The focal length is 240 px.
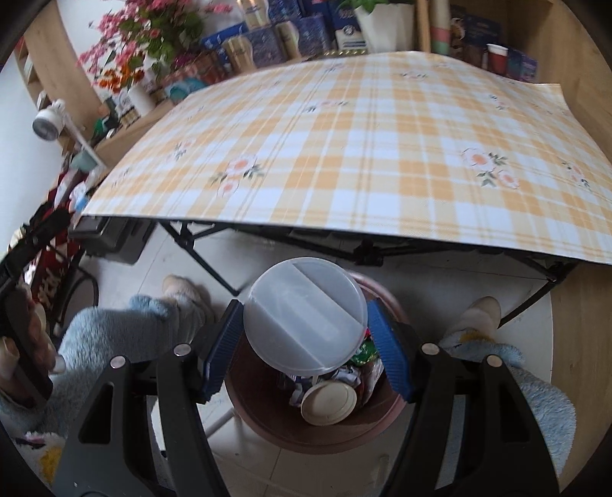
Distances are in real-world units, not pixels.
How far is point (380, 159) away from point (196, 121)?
1.333 feet

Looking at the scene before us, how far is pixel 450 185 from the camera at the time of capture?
178mm

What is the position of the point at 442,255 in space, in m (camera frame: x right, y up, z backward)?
(0.426, -0.032, -0.652)

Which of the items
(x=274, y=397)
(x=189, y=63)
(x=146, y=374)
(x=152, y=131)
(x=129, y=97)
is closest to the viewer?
(x=146, y=374)

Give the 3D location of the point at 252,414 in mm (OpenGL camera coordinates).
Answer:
(-71, -223, -245)

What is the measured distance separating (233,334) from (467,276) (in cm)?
72.2

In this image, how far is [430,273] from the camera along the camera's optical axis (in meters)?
0.632

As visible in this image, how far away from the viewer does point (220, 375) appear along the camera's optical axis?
7.6 cm

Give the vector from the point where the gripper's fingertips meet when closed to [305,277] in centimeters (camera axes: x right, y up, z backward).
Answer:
(-0.1, 1.8, -0.6)

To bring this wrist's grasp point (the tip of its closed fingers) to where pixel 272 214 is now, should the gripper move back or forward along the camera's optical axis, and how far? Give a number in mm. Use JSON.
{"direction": "forward", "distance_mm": 73}

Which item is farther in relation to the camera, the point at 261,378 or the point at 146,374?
the point at 261,378

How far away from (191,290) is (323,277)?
699 millimetres

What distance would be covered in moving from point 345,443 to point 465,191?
0.300 metres

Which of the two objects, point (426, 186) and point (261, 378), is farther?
point (261, 378)

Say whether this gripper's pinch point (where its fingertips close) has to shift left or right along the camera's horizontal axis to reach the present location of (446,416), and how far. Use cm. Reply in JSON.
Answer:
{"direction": "right", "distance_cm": 3.7}

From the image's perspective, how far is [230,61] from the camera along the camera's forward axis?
71.0cm

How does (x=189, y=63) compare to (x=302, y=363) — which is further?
(x=189, y=63)

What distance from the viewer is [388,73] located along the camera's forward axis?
35.9 centimetres

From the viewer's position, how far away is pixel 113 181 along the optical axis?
0.389 meters

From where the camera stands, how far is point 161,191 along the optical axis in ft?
0.917

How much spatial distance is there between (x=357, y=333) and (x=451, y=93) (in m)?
0.410

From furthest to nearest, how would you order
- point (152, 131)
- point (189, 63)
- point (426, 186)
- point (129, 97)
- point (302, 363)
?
point (129, 97) > point (189, 63) > point (152, 131) > point (426, 186) > point (302, 363)

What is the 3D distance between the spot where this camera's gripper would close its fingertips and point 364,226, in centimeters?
8.0

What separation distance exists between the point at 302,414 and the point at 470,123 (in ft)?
1.584

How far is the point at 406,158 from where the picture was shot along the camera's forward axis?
0.680 feet

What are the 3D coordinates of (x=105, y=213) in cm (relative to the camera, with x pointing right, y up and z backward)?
(-36.6, 5.7, -31.1)

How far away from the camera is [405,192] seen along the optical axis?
185mm
